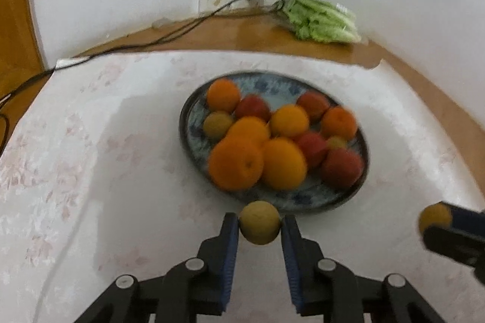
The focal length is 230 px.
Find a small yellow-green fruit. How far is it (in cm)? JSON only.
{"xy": [259, 222], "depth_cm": 11.7}
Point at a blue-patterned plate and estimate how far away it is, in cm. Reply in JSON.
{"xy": [306, 202], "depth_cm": 16.6}
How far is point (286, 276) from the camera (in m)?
0.140
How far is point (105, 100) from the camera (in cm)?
21.1
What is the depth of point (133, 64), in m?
0.268
